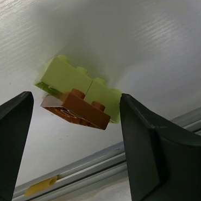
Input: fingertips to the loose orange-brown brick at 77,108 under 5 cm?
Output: yep
